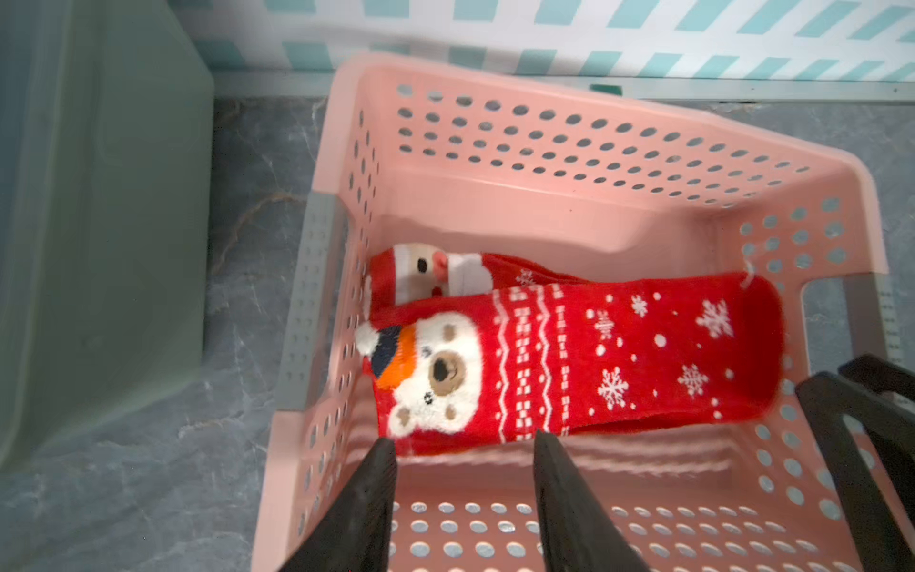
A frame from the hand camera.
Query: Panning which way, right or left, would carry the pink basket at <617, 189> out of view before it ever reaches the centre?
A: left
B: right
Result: A
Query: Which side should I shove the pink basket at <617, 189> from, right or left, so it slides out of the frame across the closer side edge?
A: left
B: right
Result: A
